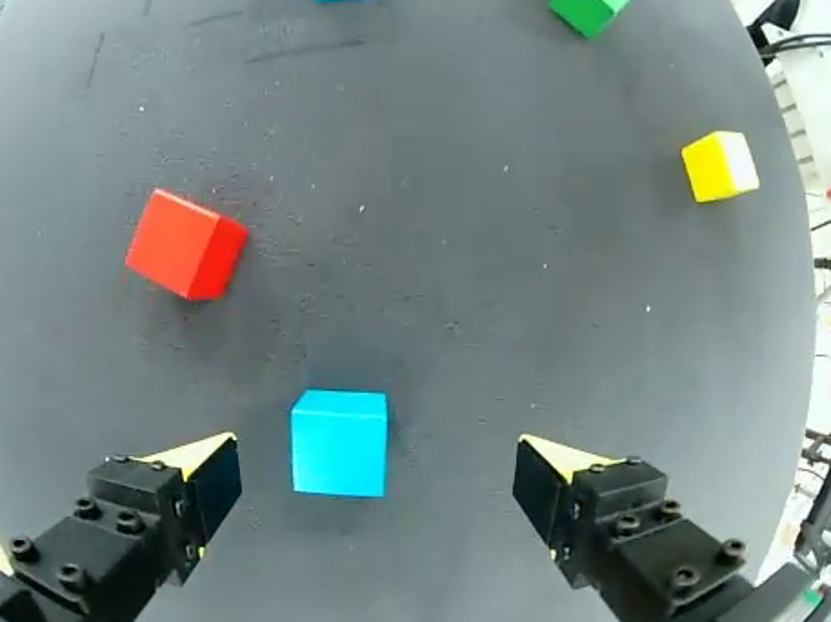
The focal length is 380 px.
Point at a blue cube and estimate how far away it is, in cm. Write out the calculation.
Pixel: (339, 444)
Endpoints: (291, 443), (388, 443)
Apparent size = 388 - 291 = 97 px
Physical size ≈ 3.1 cm
Depth = focal length * physical size / apparent size = 380 * 3.1 / 97 = 12.1 cm
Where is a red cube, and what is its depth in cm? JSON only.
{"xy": [186, 246], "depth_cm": 11.6}
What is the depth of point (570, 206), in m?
0.144
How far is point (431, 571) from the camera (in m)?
0.144
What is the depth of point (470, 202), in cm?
14.4
